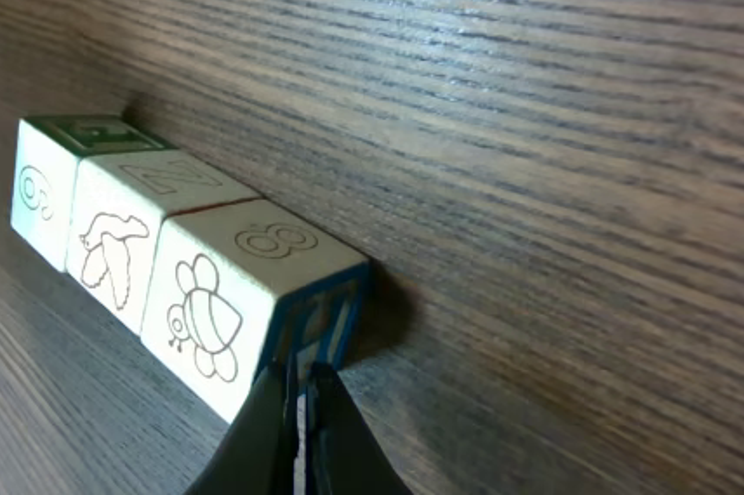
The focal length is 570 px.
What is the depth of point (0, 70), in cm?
20.4
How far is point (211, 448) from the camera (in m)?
0.152
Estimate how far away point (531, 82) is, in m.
0.091
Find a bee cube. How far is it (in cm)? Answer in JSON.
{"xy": [59, 139], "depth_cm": 12.9}
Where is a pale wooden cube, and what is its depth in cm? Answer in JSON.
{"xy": [258, 278], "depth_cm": 9.3}
